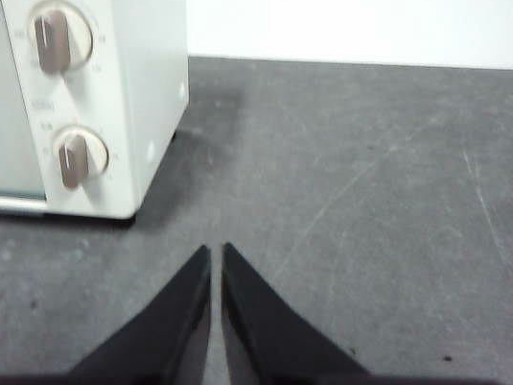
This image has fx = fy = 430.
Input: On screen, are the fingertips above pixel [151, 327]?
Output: Yes.
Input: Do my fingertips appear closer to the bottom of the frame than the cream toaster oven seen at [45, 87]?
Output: Yes.
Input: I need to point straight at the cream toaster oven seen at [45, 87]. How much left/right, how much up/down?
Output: 10.1 centimetres to the left; 1.5 centimetres up.
